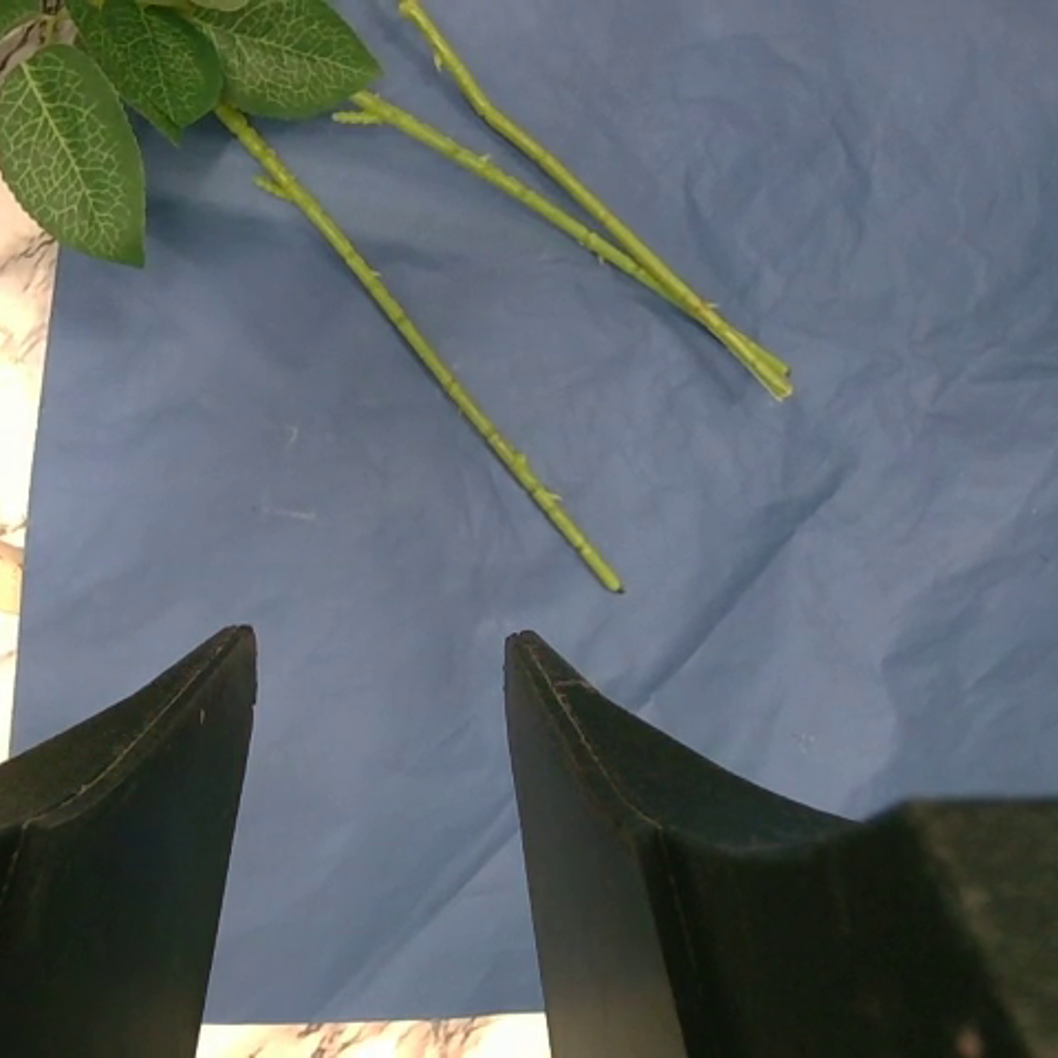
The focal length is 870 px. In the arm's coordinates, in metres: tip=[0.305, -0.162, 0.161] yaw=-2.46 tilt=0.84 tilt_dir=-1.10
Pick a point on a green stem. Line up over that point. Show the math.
Green stem: pixel (283, 181)
Going straight down, the gripper lands at: (297, 572)
Offset right in the picture ~ -0.005 m
Offset up in the picture ~ 0.124 m
Picture right, in the arm's axes = (cos(yaw), sin(yaw)) = (cos(-2.46), sin(-2.46)) = (-0.777, -0.630)
Picture up, in the arm's axes = (-sin(yaw), cos(yaw)) = (0.630, -0.777)
Move = offset right * picture right + offset up * picture up = -0.005 * (-0.777, -0.630) + 0.124 * (0.630, -0.777) = (0.082, -0.093) m
New position = tip + move = (0.305, -0.162) + (0.082, -0.093) = (0.387, -0.255) m
Distance to move = sqrt(0.082**2 + (-0.093)**2) = 0.124 m
Lined up to begin with (within 0.02 m)? 0.124 >= 0.02, so no
